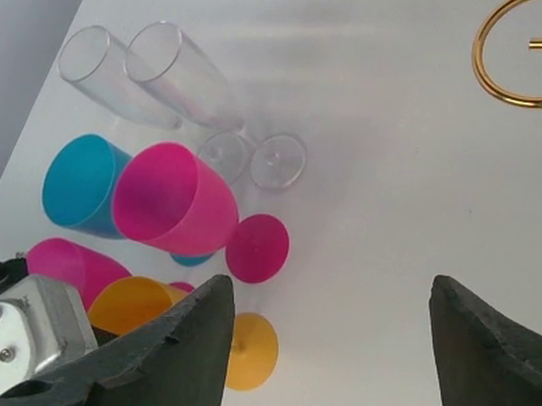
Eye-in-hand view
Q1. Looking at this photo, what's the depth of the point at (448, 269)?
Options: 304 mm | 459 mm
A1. 459 mm

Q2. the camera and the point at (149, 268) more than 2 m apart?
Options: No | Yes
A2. No

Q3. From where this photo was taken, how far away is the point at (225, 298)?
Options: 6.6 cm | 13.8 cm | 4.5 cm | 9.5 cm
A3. 13.8 cm

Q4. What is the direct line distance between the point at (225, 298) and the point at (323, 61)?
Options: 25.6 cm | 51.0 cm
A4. 51.0 cm

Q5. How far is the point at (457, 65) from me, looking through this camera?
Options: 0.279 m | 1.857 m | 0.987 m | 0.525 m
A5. 0.525 m

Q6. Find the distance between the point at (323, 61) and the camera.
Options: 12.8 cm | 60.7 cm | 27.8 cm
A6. 60.7 cm

